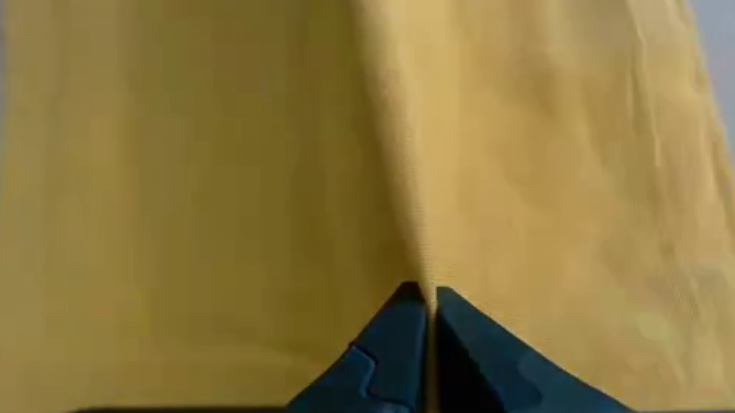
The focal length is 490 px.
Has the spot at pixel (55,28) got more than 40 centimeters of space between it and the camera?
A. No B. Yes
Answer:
A. No
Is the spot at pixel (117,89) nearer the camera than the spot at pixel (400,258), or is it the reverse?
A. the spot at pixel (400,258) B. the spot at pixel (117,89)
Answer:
A. the spot at pixel (400,258)
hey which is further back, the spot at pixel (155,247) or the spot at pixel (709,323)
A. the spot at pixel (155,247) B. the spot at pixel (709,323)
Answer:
A. the spot at pixel (155,247)
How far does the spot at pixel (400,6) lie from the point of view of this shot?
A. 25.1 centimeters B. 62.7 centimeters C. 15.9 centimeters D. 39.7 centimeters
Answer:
C. 15.9 centimeters
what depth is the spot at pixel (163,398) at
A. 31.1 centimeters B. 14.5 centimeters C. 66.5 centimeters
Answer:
B. 14.5 centimeters
